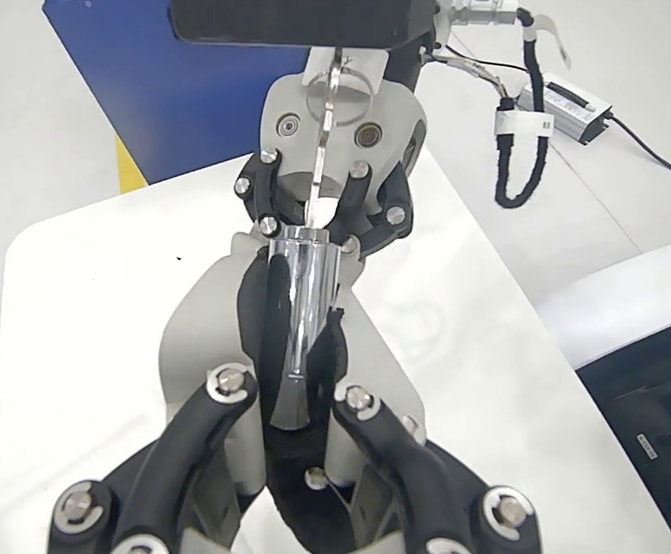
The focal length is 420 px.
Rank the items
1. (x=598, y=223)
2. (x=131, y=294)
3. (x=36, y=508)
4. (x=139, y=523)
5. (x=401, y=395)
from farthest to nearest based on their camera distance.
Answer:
(x=598, y=223)
(x=131, y=294)
(x=36, y=508)
(x=401, y=395)
(x=139, y=523)

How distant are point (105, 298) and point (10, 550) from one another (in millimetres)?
273

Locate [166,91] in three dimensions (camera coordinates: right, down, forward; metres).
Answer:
(-0.229, -0.254, 0.552)

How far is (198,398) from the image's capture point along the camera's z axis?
0.08 meters

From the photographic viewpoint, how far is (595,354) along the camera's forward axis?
2.319 feet

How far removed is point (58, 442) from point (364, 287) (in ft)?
1.21

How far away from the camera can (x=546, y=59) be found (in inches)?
63.99

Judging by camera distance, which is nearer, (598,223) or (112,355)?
(112,355)

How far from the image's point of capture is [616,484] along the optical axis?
36.9cm

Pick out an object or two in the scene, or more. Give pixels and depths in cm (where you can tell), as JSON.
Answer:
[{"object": "chrome lock cylinder", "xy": [307, 289], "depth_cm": 11.0}, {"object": "thin key", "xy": [320, 156]}]

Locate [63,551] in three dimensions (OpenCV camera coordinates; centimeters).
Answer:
(-4.3, 4.4, 5.9)

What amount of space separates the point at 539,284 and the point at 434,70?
956 mm

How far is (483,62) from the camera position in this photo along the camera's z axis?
5.207 feet

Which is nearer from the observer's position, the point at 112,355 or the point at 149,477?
the point at 149,477

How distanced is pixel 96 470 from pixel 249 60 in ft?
1.70

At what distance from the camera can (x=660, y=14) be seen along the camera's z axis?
1739 mm

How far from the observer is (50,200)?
1.37 meters

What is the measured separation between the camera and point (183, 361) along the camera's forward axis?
0.295 ft
